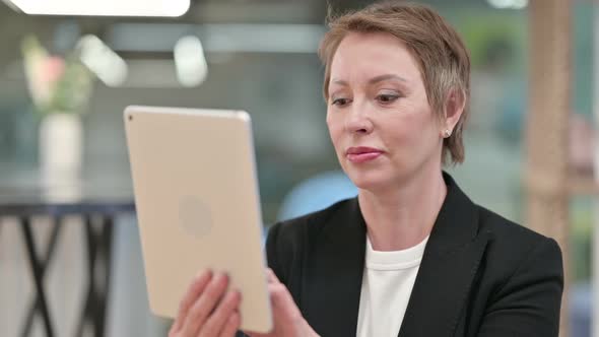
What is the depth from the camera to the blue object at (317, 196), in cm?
415.2
